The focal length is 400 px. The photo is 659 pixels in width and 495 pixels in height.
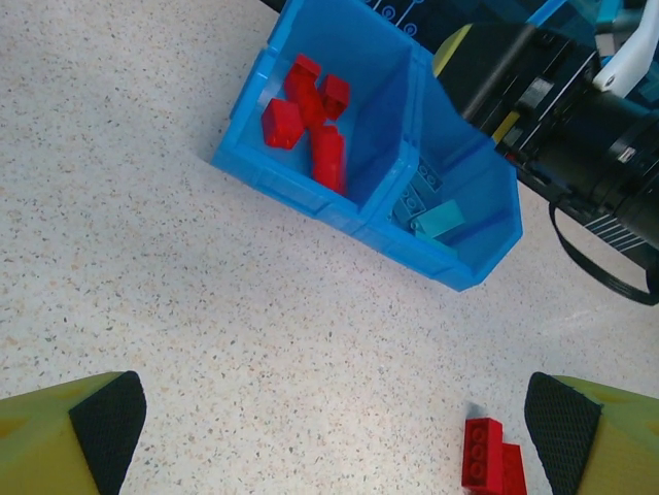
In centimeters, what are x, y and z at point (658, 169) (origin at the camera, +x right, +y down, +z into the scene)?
(16.7, -3.9, 20.1)

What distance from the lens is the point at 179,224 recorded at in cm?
34.9

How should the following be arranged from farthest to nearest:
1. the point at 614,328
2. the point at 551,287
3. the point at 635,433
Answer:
the point at 614,328 > the point at 551,287 > the point at 635,433

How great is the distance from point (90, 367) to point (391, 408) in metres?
0.258

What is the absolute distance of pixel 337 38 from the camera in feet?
1.550

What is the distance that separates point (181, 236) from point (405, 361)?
25.0 cm

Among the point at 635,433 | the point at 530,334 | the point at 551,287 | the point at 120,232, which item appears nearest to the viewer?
the point at 635,433

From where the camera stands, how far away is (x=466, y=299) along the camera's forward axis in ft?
1.640

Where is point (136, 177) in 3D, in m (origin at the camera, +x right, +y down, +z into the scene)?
(-0.167, -0.060, 0.346)

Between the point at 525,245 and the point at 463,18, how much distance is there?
340 mm

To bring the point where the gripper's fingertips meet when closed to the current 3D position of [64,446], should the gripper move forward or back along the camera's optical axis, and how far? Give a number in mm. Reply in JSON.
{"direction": "back", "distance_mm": 26}

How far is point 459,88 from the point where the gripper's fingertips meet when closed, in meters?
0.214

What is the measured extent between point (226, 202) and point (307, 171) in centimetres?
10.6

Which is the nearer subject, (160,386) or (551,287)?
(160,386)

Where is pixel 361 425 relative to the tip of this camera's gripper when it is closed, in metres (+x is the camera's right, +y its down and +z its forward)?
(0.028, 0.125, 0.265)

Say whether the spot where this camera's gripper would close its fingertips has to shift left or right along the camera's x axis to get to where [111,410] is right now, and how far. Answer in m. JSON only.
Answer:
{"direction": "left", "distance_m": 0.045}

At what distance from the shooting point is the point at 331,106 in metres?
0.486

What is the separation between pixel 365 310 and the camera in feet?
1.352

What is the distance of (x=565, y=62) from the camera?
21.3 centimetres

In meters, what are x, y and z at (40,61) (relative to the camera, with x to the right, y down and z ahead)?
(-0.251, -0.161, 0.345)

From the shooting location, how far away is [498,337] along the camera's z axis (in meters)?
0.502

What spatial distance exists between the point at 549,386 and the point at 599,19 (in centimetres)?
24.1

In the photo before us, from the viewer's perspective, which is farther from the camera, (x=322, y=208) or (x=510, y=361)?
(x=510, y=361)

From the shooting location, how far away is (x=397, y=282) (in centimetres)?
45.3

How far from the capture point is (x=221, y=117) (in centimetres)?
42.2

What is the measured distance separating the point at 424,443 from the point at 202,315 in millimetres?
243
